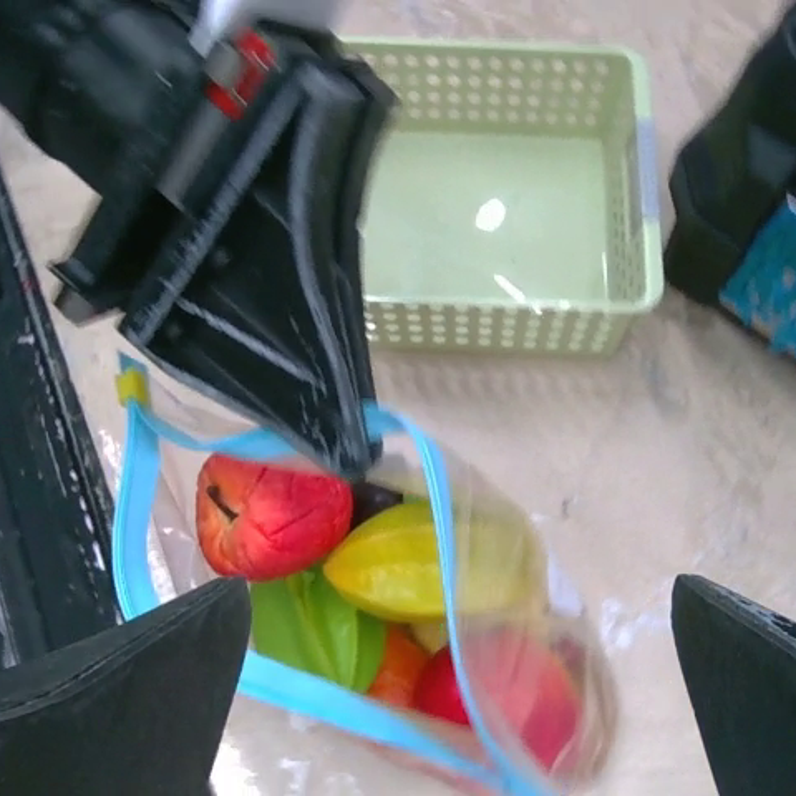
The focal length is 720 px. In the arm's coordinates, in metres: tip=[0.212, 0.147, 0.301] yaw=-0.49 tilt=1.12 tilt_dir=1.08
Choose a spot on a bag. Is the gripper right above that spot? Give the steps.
Bag: at (423, 639)
Where the gripper would land: (460, 661)
Gap right in the image ~ -0.018 m
Gap up in the image ~ 0.006 m
Image right, in the arm's axes = (cos(yaw), sin(yaw)) = (cos(-0.49), sin(-0.49)) = (0.882, -0.471)
Image up, in the arm's axes = (-sin(yaw), cos(yaw)) = (0.471, 0.882)
Move = gap right * image right + gap up * image up = -0.018 * (0.882, -0.471) + 0.006 * (0.471, 0.882) = (-0.013, 0.014) m
Target = tip + move = (0.212, 0.147) + (-0.013, 0.014) = (0.199, 0.161) m
Length of the move = sqrt((-0.013)**2 + 0.014**2) = 0.019 m
Lined up (within 0.02 m)? 0.019 < 0.02, so yes
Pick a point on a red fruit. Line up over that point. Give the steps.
Red fruit: at (272, 509)
Where the gripper would land: (460, 661)
Gap right in the image ~ -0.078 m
Gap up in the image ~ 0.053 m
Image right, in the arm's axes = (cos(yaw), sin(yaw)) = (cos(-0.49), sin(-0.49)) = (0.882, -0.471)
Image up, in the arm's axes = (-sin(yaw), cos(yaw)) = (0.471, 0.882)
Move = gap right * image right + gap up * image up = -0.078 * (0.882, -0.471) + 0.053 * (0.471, 0.882) = (-0.044, 0.083) m
Target = tip + move = (0.212, 0.147) + (-0.044, 0.083) = (0.168, 0.230) m
Length of the move = sqrt((-0.044)**2 + 0.083**2) = 0.094 m
Lined up to begin with (within 0.02 m)? 0.094 >= 0.02, so no
